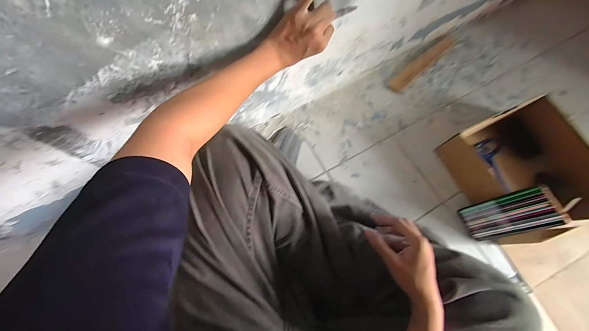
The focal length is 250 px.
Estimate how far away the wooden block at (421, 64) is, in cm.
71.7
